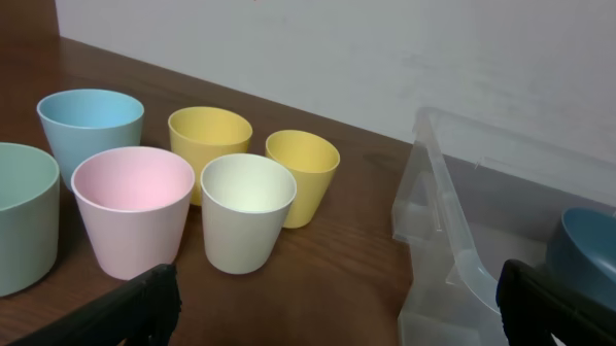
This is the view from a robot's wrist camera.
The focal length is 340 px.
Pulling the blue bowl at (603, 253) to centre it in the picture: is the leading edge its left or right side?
Left.
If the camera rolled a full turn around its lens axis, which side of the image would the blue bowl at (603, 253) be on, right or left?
Right.
